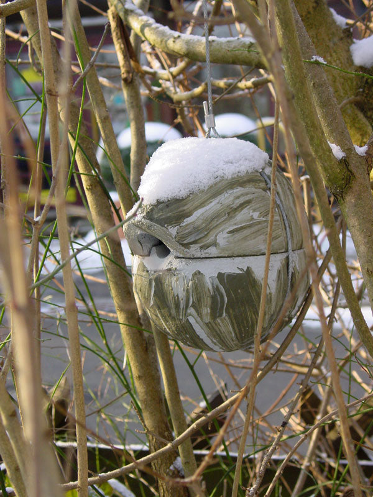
1. Is the camera more than 33 cm away from the spot at pixel x=287, y=266? Write 1 for yes and 0 for no.
1
2. Depth estimate for the spot at pixel x=256, y=222, please.
Roughly 68 cm
3. checking depth order, the spot at pixel x=283, y=15 or the thin twig at x=92, y=59 nearer the camera?
The spot at pixel x=283, y=15
4. How far are the ceramic birdhouse at x=214, y=242 and the thin twig at x=92, y=59 from each other?
Roughly 20 cm
